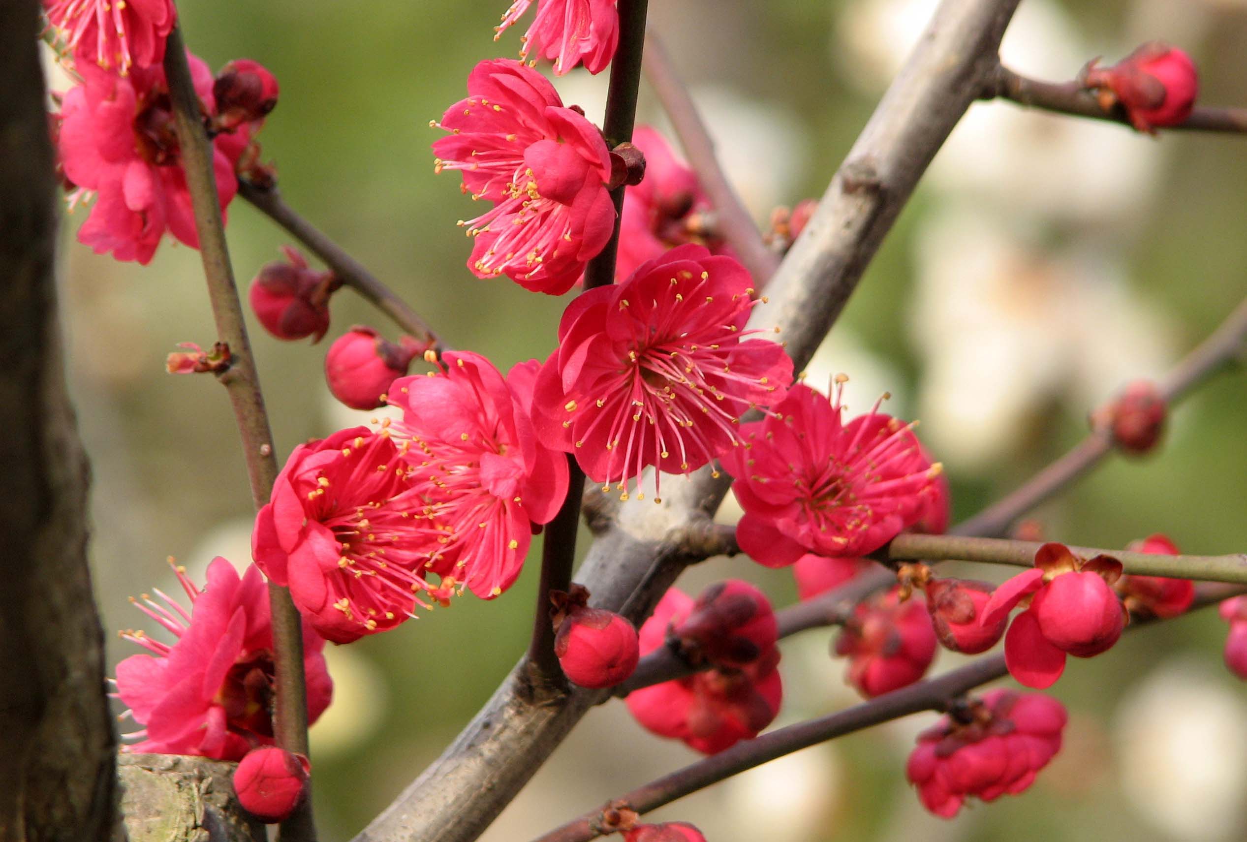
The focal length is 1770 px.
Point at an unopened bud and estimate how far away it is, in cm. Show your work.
Location: (1147, 85)
Edge pixels: (1079, 80), (1199, 89)
Apparent size = √((1199 − 1079)² + (89 − 80)²) = 120 px
Physical size ≈ 1.5 cm
Depth = focal length × physical size ÷ apparent size = 1770 × 1.5 ÷ 120 = 22.1 cm
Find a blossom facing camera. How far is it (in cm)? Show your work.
Location: (657, 371)
Edge pixels: (552, 446), (752, 291)
Apparent size = √((752 − 552)² + (446 − 291)²) = 253 px
Physical size ≈ 2.5 cm
Depth = focal length × physical size ÷ apparent size = 1770 × 2.5 ÷ 253 = 17.5 cm
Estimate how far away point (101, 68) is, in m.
0.19
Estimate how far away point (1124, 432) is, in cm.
27.7
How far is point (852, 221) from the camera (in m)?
0.21
